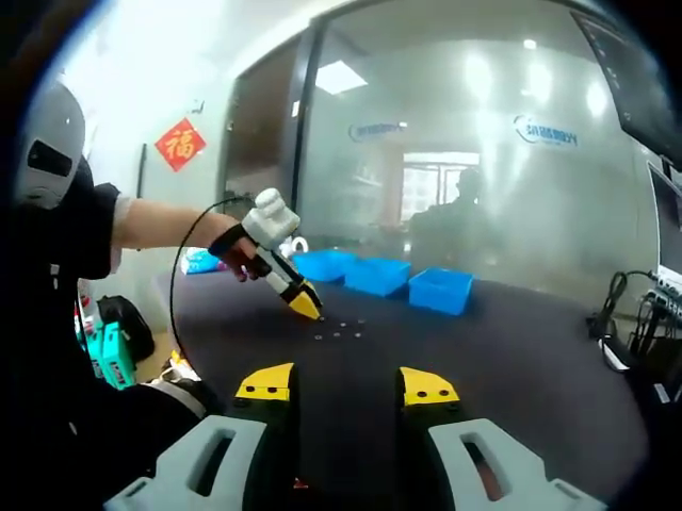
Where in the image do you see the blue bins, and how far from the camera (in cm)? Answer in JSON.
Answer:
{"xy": [376, 275], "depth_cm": 48.1}

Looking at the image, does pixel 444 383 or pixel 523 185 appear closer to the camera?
pixel 444 383

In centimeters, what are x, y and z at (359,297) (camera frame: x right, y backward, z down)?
(1.6, -47.0, 7.1)

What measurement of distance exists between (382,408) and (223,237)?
0.299 meters

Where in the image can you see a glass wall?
[480,160]

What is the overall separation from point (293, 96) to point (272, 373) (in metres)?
1.275

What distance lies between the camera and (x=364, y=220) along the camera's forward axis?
0.868m

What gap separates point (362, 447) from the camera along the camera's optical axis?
13.0cm

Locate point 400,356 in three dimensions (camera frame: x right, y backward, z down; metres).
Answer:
(0.060, -0.264, 0.117)

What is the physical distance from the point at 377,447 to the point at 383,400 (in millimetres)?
57

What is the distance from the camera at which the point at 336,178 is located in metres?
0.911

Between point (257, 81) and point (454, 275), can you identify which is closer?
point (454, 275)

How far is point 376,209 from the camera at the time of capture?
0.831 metres

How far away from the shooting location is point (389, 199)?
796 millimetres

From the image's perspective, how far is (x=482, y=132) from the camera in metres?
0.561

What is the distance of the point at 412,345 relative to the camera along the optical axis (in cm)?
28.8

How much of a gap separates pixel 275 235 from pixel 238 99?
6.307 feet

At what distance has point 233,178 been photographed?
147.8 centimetres

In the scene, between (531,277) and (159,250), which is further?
(159,250)
